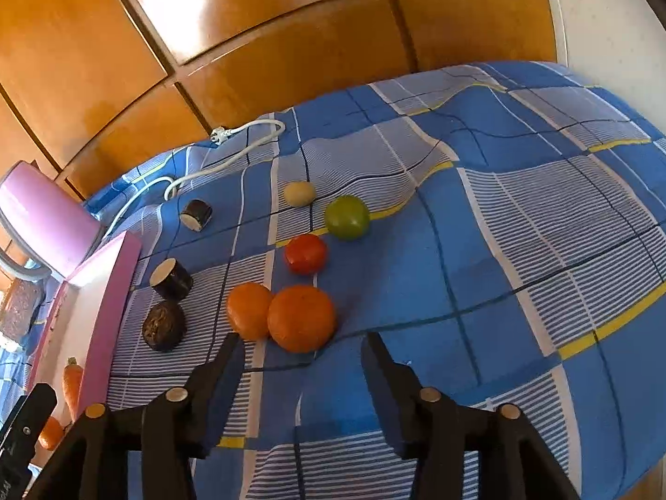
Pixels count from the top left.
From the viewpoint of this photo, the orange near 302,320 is 14.9cm away.
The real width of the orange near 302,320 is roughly 3.8cm.
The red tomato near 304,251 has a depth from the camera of 19.4cm.
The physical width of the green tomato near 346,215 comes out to 3.2cm.
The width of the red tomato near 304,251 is 2.9cm.
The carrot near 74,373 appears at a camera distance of 19.5cm.
